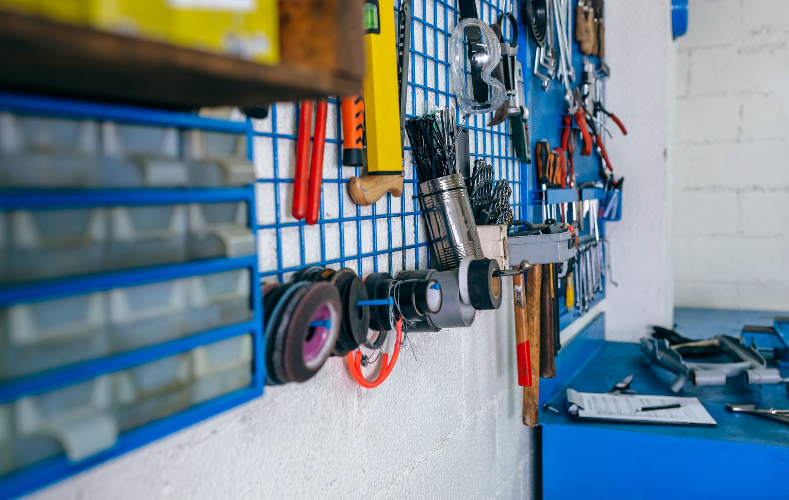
- How long is it, the printed form paper located at (635, 403)?
A) 10 centimetres
B) 6 centimetres
C) 29 centimetres
D) 17 centimetres
- C)
- The plastic storage bin located at (69, 419) and the printed form paper located at (635, 403): distance?
A) 127 centimetres
B) 76 centimetres
- A)
- Which one is more distant from the lens: the plastic storage bin located at (69, 419) or the printed form paper located at (635, 403)?
A) the plastic storage bin
B) the printed form paper
- B)
